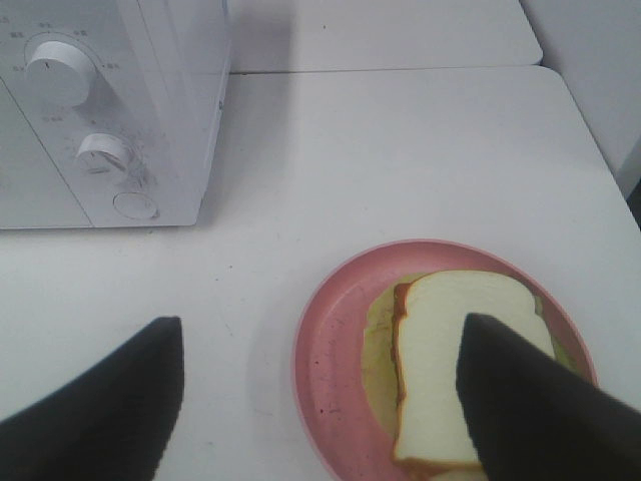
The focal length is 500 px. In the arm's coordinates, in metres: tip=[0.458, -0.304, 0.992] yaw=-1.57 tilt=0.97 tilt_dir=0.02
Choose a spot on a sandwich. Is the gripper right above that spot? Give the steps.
Sandwich: at (442, 362)
Spot straight below the gripper: below the image
Gap right in the image: about 0.080 m
Gap up in the image: about 0.069 m
Image right, in the arm's axes = (cos(yaw), sin(yaw)) = (cos(-1.57), sin(-1.57)) = (0.001, -1.000)
Image up, in the arm's axes = (-sin(yaw), cos(yaw)) = (1.000, 0.001)
Move = gap right * image right + gap up * image up = 0.080 * (0.001, -1.000) + 0.069 * (1.000, 0.001) = (0.069, -0.080) m
Target = tip + move = (0.458, -0.304) + (0.069, -0.080) = (0.527, -0.384) m
Distance to move = sqrt(0.069^2 + (-0.080)^2) = 0.106 m
Lined up (within 0.02 m)? 0.106 >= 0.02, so no
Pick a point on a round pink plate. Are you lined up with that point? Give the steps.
Round pink plate: at (331, 370)
Spot straight below the gripper: below the image
Gap right in the image: about 0.008 m
Gap up in the image: about 0.080 m
Image right, in the arm's axes = (cos(yaw), sin(yaw)) = (cos(-1.57), sin(-1.57)) = (0.001, -1.000)
Image up, in the arm's axes = (-sin(yaw), cos(yaw)) = (1.000, 0.001)
Move = gap right * image right + gap up * image up = 0.008 * (0.001, -1.000) + 0.080 * (1.000, 0.001) = (0.080, -0.008) m
Target = tip + move = (0.458, -0.304) + (0.080, -0.008) = (0.538, -0.312) m
Distance to move = sqrt(0.080^2 + (-0.008)^2) = 0.080 m
Lined up (within 0.02 m)? 0.080 >= 0.02, so no
